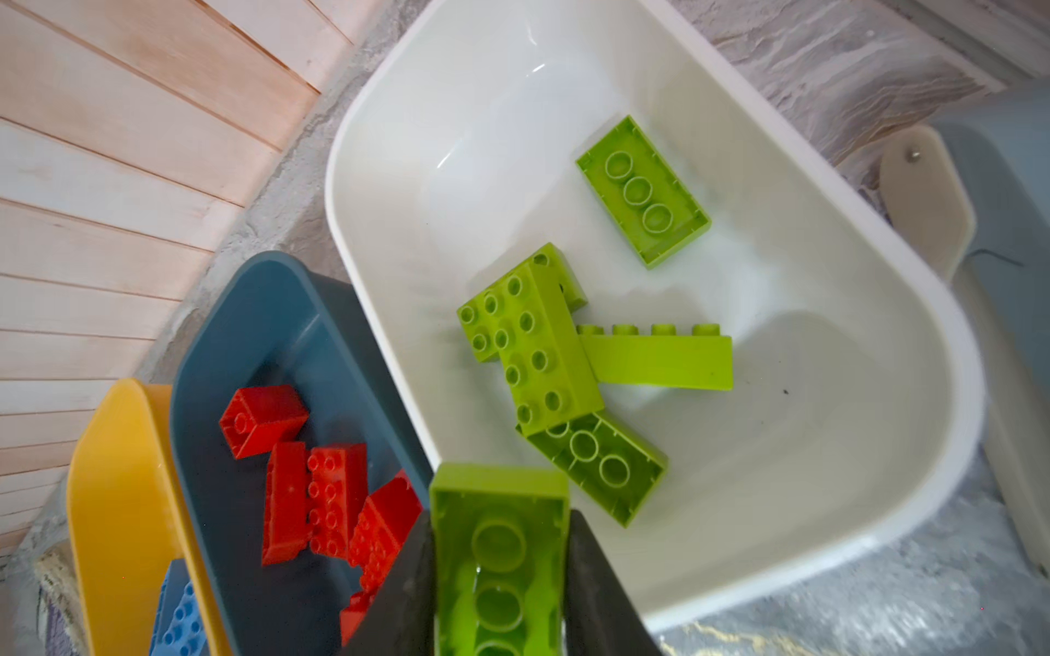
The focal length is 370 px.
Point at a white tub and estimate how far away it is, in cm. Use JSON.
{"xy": [483, 142], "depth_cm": 22.3}
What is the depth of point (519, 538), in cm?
8.1
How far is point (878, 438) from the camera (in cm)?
10.7
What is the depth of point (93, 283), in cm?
35.7
